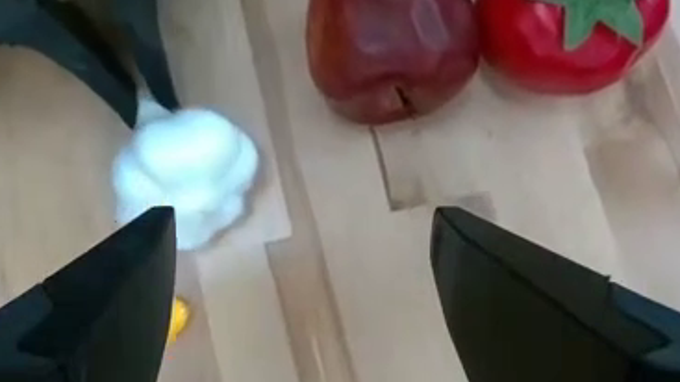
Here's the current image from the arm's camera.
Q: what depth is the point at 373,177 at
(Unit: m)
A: ~0.272 m
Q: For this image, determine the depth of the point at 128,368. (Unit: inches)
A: ~3.1 in
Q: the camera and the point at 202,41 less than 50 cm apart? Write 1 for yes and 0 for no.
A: 1
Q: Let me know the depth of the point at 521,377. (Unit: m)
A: ~0.084 m
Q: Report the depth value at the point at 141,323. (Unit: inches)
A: ~3.2 in
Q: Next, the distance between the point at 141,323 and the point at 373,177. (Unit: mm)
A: ~196 mm
